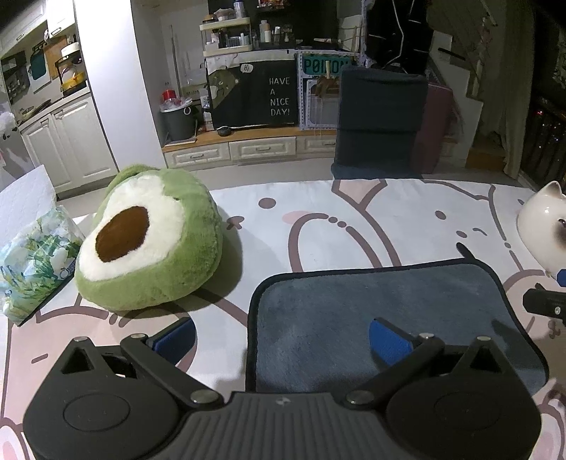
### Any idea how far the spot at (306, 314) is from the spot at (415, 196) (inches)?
around 10.7 inches

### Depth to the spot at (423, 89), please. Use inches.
around 30.3 inches

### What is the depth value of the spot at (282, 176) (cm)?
around 173.1 centimetres

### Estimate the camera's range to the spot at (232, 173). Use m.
around 1.791 metres

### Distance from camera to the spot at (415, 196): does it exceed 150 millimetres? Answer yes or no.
yes

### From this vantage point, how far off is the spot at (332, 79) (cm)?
around 141.0 centimetres

